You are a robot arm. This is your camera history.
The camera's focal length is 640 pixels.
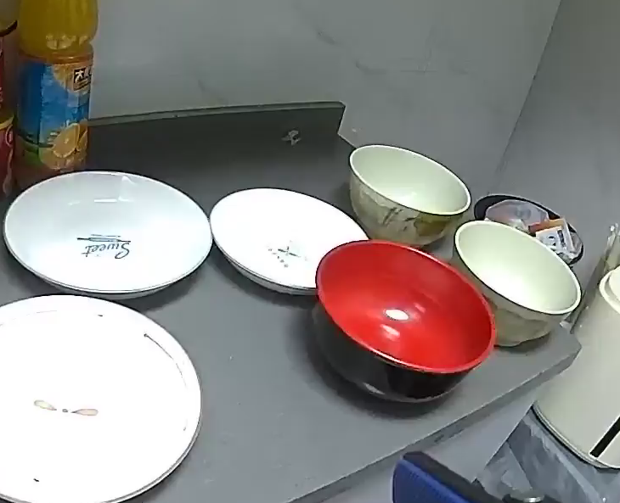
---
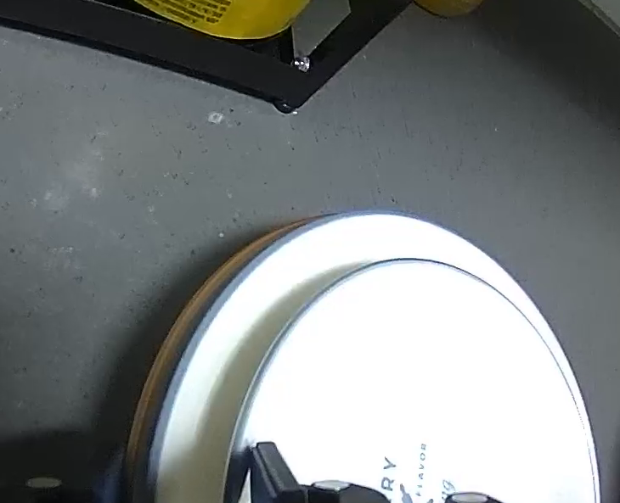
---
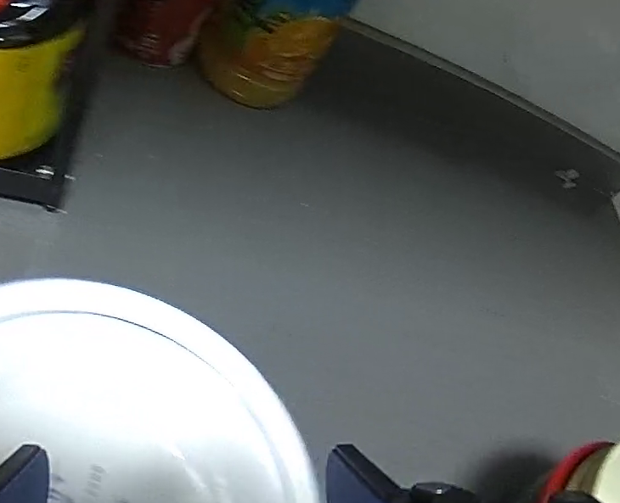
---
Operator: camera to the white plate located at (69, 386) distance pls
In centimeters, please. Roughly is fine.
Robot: 26
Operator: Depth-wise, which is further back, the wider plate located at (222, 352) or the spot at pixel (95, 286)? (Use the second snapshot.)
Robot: spot at pixel (95, 286)
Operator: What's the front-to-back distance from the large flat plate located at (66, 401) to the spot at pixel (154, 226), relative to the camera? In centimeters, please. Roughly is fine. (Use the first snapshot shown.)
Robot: 20
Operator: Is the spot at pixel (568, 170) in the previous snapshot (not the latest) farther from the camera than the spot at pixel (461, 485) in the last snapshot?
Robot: yes
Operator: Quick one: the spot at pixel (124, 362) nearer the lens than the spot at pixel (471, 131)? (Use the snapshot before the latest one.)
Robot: yes
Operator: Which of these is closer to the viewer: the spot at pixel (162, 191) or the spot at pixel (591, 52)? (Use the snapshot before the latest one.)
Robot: spot at pixel (162, 191)
